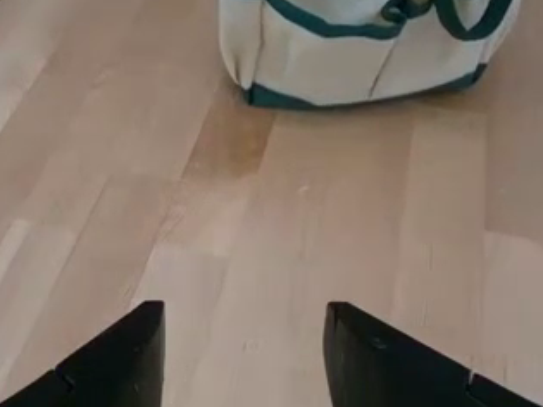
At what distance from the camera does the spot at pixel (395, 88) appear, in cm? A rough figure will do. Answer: Its depth is about 39 centimetres.
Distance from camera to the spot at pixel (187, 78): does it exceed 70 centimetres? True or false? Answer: False.
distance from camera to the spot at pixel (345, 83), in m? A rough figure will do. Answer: Looks like 0.38 metres.
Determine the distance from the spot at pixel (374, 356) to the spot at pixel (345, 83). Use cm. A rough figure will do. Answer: Straight line: 32 centimetres.
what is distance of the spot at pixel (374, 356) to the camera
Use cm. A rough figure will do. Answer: About 8 centimetres.
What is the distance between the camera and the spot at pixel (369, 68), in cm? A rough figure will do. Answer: It's 37 centimetres away.
